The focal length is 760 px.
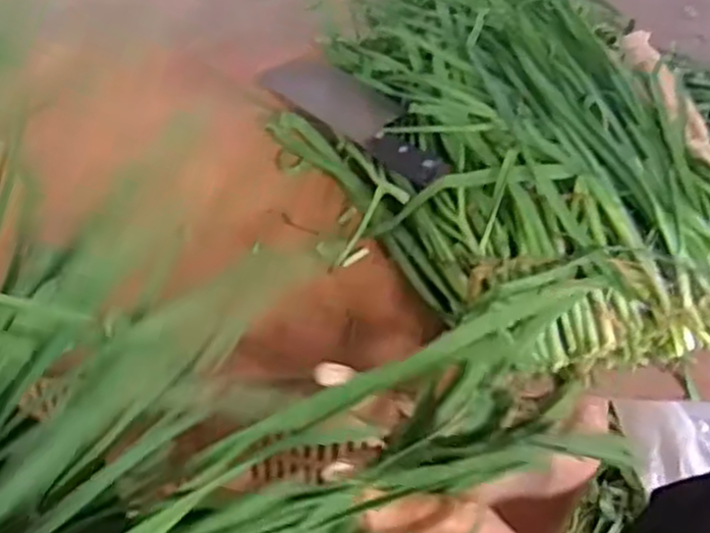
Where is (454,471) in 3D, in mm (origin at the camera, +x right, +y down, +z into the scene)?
(54, 110, 411)

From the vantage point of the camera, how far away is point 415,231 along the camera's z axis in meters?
0.61

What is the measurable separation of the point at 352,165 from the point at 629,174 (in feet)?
0.78

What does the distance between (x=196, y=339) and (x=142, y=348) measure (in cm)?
3.6

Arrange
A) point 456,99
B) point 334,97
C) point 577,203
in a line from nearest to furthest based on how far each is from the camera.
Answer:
1. point 577,203
2. point 456,99
3. point 334,97

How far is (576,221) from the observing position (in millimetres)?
555

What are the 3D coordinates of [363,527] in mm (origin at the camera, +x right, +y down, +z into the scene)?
(4, 137, 404)

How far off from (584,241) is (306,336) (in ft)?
0.73

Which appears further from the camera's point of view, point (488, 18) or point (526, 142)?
point (488, 18)

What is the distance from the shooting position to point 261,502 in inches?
15.73

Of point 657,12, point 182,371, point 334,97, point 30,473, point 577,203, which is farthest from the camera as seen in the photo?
point 657,12

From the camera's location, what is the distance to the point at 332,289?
0.61 m

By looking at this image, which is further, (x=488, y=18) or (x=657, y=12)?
(x=657, y=12)

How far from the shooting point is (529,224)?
556mm

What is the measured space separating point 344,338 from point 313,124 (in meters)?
0.23

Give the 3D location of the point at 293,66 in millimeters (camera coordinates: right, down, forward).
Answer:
(-62, -204, 772)

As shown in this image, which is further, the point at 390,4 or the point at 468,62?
the point at 390,4

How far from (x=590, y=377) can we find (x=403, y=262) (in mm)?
168

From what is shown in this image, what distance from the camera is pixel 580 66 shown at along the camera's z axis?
0.65 metres

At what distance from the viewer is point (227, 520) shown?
39.5 cm

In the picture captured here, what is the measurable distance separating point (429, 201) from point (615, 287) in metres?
0.16

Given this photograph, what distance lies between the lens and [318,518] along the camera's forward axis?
1.300ft

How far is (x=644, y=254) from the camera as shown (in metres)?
0.55
